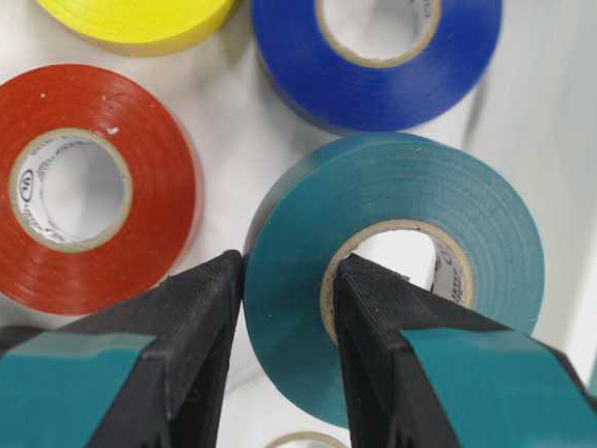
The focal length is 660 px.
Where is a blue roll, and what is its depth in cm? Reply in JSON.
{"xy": [345, 92], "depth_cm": 19.2}
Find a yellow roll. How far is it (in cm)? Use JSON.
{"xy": [142, 28], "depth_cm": 18.7}
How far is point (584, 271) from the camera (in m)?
0.211
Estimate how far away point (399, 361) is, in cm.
8.3
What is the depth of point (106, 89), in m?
0.186
